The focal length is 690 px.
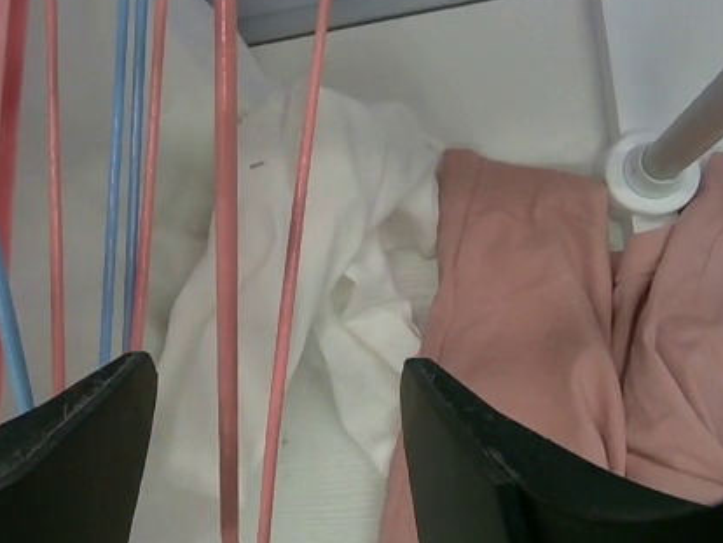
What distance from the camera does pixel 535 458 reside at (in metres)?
0.090

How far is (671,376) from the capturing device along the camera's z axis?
0.411m

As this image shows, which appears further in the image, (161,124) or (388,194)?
(388,194)

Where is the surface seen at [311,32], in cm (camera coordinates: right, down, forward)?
(-3.8, -17.7, 50.9)

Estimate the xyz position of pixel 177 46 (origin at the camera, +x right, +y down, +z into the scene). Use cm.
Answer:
(-9.8, -12.0, 35.9)

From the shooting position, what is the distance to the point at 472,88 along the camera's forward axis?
0.488 m

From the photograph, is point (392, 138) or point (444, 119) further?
point (444, 119)

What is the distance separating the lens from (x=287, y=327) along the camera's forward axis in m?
0.364

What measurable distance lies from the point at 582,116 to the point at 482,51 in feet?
0.269

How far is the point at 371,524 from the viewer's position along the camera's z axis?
0.439 meters

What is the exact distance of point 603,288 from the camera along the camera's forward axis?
0.436 metres

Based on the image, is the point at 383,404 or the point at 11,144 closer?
the point at 11,144

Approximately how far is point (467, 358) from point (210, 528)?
0.193 m

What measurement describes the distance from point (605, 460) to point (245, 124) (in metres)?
0.287

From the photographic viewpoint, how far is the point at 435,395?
4.62 inches

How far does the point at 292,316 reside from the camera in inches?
14.48

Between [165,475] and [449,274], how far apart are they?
0.214 meters
